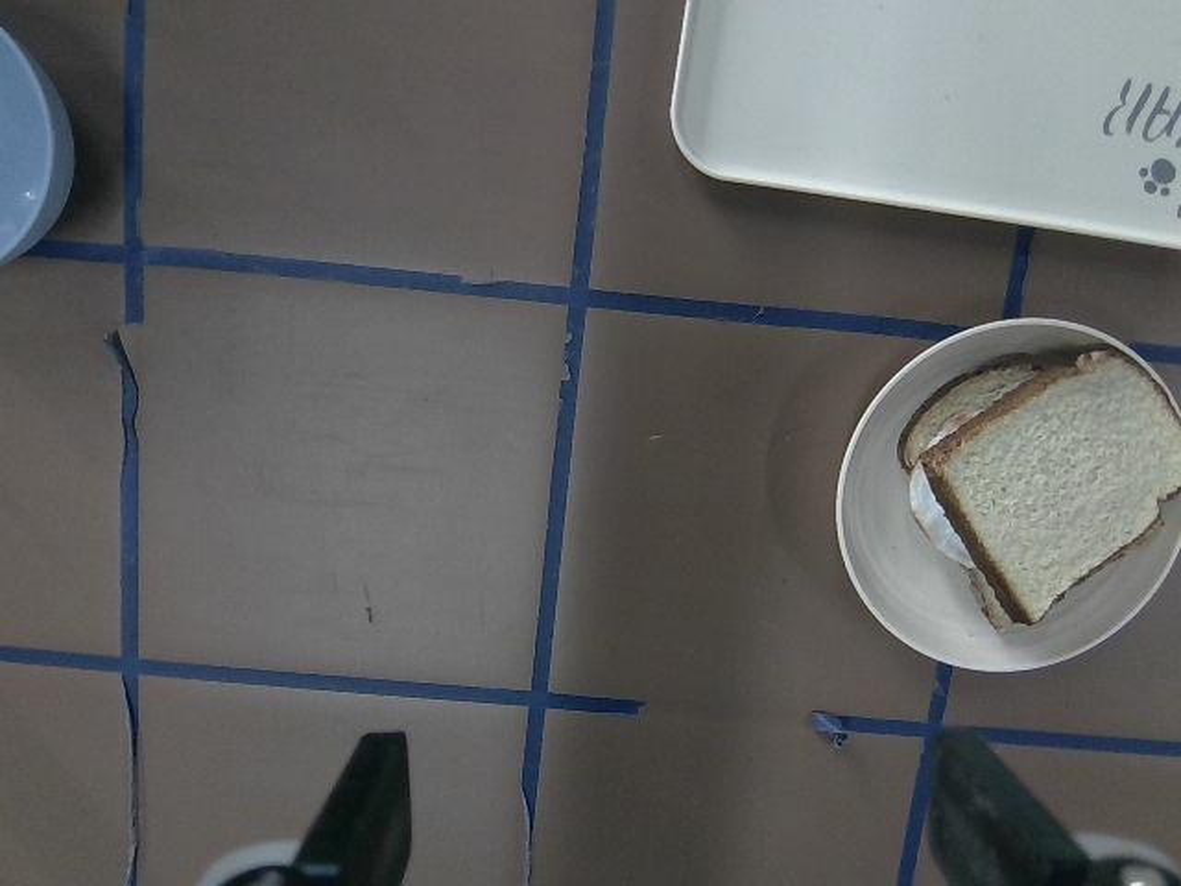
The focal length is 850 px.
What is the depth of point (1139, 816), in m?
0.54
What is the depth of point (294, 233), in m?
0.46
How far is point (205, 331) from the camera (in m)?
0.47
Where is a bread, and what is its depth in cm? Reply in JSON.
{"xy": [1052, 480], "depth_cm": 45.9}
